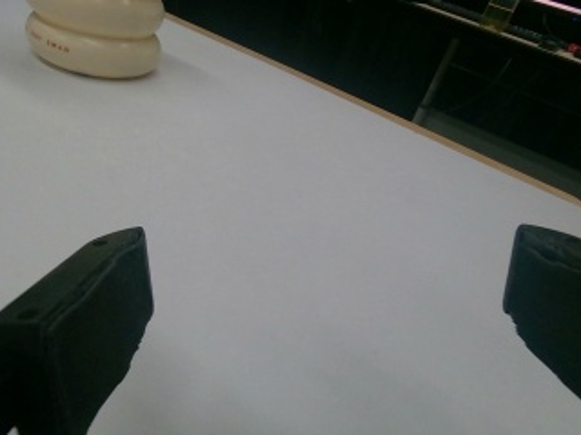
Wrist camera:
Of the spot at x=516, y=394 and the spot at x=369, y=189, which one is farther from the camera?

spot at x=369, y=189

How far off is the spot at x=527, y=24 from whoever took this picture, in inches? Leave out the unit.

54

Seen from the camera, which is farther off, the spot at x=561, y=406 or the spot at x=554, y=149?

spot at x=554, y=149

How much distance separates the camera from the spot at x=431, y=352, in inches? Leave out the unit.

7

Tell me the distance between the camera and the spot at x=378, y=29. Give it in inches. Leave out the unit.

72

